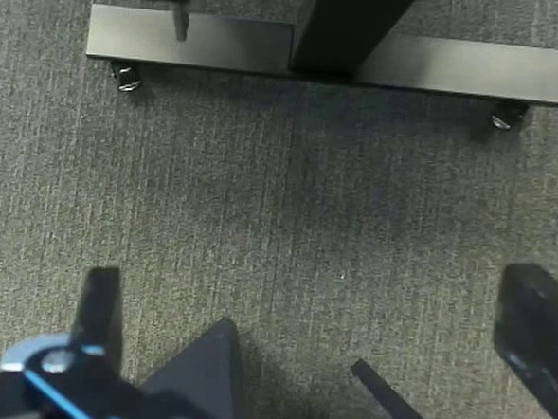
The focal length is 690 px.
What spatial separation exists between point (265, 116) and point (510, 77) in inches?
12.38

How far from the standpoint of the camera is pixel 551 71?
913 millimetres

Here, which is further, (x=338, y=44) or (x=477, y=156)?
(x=477, y=156)

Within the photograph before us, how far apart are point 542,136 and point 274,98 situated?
0.368m

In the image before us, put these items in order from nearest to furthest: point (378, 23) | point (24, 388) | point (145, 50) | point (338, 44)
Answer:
point (24, 388)
point (378, 23)
point (338, 44)
point (145, 50)

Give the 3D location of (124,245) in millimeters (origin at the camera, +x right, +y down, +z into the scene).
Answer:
(-220, 52, 971)

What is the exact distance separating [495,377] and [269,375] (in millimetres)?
307

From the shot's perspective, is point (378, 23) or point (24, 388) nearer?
point (24, 388)

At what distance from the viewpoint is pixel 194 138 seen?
0.980 metres

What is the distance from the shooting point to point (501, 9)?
1.005 m

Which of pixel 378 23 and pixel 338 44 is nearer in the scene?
pixel 378 23

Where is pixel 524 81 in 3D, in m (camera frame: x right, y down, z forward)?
(0.300, -0.158, 0.911)

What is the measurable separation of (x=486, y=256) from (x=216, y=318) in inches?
14.99

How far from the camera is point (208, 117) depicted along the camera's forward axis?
3.220ft

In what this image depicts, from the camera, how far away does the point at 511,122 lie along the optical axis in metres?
0.982

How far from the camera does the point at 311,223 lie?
98.6 cm

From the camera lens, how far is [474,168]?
998mm

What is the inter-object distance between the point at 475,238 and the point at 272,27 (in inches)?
15.75

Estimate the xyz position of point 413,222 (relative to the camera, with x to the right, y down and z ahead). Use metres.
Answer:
(0.183, 0.018, 0.992)

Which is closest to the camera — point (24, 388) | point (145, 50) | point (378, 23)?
point (24, 388)

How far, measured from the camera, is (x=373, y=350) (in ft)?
3.238

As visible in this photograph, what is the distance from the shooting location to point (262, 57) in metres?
0.907

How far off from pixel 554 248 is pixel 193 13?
1.948ft
